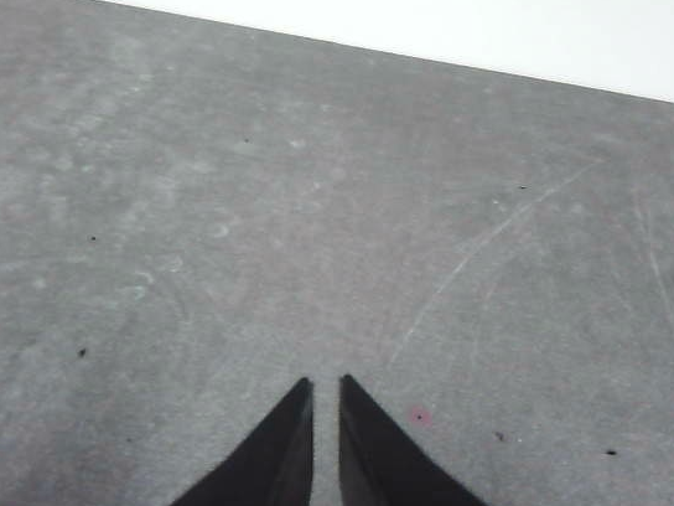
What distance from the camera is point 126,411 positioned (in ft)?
0.78

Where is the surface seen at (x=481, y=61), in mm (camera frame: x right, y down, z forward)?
(172, -228, 676)

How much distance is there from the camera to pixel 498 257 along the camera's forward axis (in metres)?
0.38

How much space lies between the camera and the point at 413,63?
0.66m

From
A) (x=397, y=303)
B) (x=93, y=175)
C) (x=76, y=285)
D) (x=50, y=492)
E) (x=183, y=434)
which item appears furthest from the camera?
(x=93, y=175)

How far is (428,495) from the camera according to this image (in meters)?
0.08

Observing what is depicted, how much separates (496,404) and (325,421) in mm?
87

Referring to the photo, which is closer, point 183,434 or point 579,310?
point 183,434

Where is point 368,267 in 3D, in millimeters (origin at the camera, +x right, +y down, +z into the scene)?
(19, 9, 344)

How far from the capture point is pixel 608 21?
63.9cm

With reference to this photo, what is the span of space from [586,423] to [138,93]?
0.42 meters

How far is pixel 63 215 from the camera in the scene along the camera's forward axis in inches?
13.11

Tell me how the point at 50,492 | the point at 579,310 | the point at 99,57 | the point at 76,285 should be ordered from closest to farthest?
the point at 50,492 → the point at 76,285 → the point at 579,310 → the point at 99,57

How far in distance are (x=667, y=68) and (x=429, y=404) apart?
0.60m

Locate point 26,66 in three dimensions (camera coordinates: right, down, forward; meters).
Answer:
(-0.271, -0.163, 0.486)

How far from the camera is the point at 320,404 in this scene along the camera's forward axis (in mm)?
257

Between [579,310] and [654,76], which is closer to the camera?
[579,310]

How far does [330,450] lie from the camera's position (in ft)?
0.78

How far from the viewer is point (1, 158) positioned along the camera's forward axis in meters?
0.37

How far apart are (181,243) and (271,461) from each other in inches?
10.35

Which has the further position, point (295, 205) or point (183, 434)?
point (295, 205)

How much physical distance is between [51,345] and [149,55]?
381mm

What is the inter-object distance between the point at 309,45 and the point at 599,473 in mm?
545
